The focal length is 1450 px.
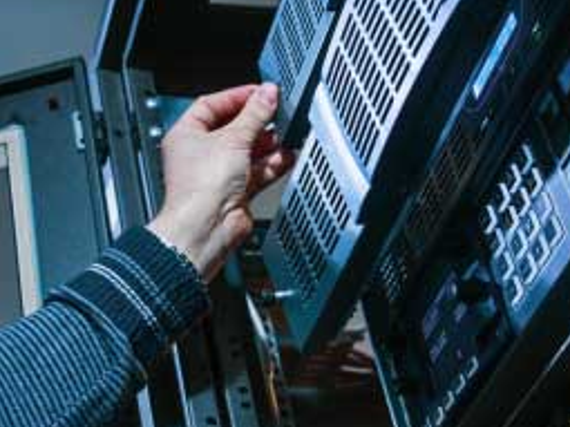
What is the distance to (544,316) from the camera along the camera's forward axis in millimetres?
1072

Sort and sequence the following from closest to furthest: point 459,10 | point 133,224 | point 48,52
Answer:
point 459,10, point 133,224, point 48,52

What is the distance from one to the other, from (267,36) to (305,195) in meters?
0.26

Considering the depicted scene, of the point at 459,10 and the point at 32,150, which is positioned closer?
the point at 459,10

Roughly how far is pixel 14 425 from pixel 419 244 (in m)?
0.39

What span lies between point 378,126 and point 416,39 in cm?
12

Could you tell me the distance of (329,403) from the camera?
203cm

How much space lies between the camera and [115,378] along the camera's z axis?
1319mm

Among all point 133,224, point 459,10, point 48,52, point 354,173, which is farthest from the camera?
point 48,52

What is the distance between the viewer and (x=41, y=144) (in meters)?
1.56

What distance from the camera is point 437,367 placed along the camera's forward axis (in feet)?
4.23

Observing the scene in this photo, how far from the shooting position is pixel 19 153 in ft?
5.13

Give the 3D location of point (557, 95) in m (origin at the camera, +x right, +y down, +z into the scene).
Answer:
(0.19, -0.08, 1.04)

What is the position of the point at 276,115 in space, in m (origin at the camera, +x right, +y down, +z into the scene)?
(-0.01, -0.10, 1.42)

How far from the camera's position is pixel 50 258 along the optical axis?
1.50 m

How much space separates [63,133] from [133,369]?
34 centimetres

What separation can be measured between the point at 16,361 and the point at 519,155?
0.51 m

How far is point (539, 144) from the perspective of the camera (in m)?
1.06

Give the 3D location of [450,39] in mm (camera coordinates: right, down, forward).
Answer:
(119, -126, 1050)

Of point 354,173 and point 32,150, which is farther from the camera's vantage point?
point 32,150

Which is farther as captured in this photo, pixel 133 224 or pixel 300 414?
pixel 300 414

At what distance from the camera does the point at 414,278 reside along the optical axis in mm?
1311

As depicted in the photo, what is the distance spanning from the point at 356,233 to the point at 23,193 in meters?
0.43
